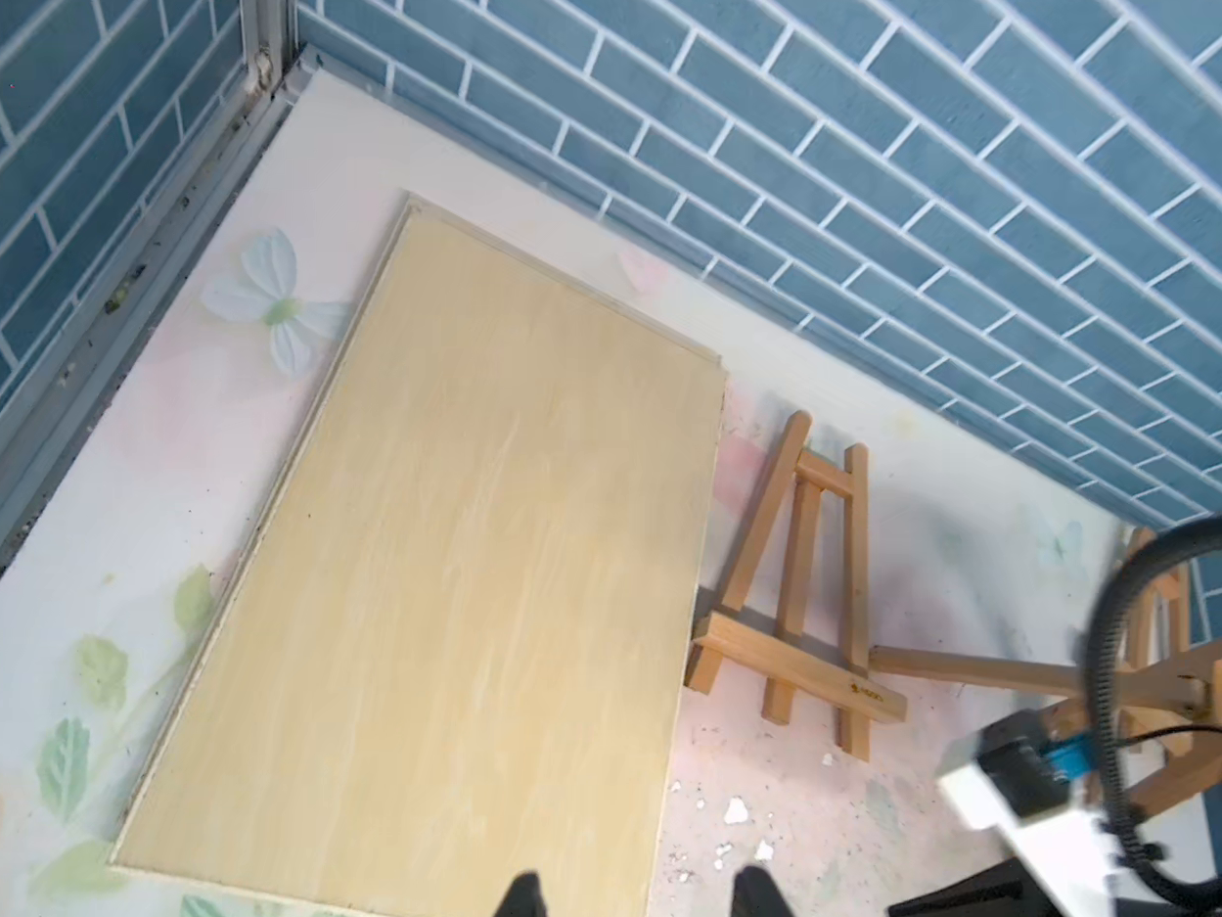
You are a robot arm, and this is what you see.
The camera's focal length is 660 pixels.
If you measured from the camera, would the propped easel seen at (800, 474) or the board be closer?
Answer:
The board
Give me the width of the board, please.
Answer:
31.2 cm
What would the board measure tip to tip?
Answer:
46.9 cm
